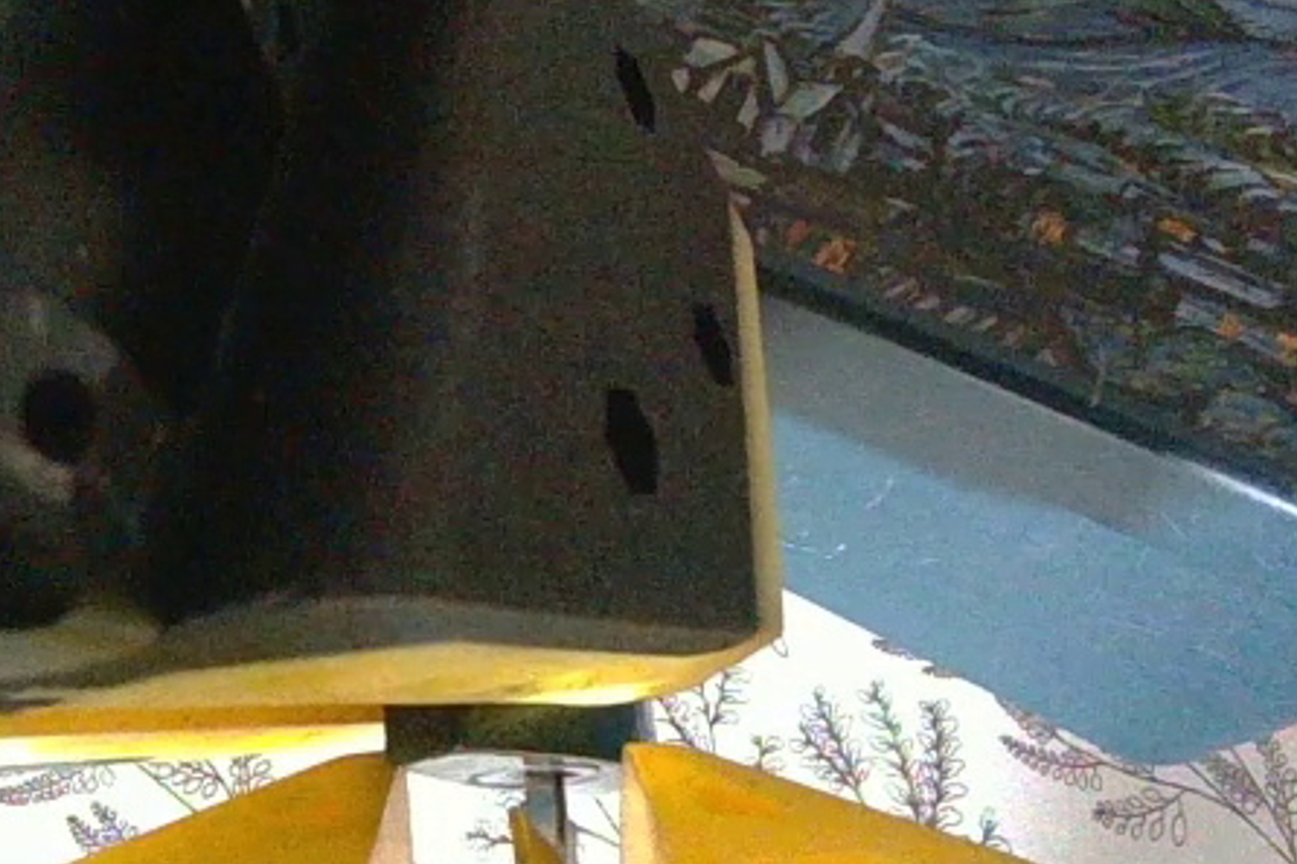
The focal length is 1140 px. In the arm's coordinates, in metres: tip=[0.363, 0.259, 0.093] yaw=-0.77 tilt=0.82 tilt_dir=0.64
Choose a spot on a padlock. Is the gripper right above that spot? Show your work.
Padlock: at (490, 734)
Spot straight below the gripper: (517, 789)
Error right in the image ≈ -0.005 m
Error up in the image ≈ 0.004 m
Image right, in the arm's axes = (cos(yaw), sin(yaw)) = (cos(-0.77), sin(-0.77)) = (0.718, -0.696)
Image up, in the arm's axes = (-sin(yaw), cos(yaw)) = (0.696, 0.718)
Move = error right × image right + error up × image up = -0.005 × (0.718, -0.696) + 0.004 × (0.696, 0.718) = (-0.001, 0.006) m
New position = tip + move = (0.363, 0.259) + (-0.001, 0.006) = (0.362, 0.265) m
Distance to move = √((-0.001)² + 0.006²) = 0.006 m
Lined up (within 0.02 m)? 0.006 < 0.02, so yes
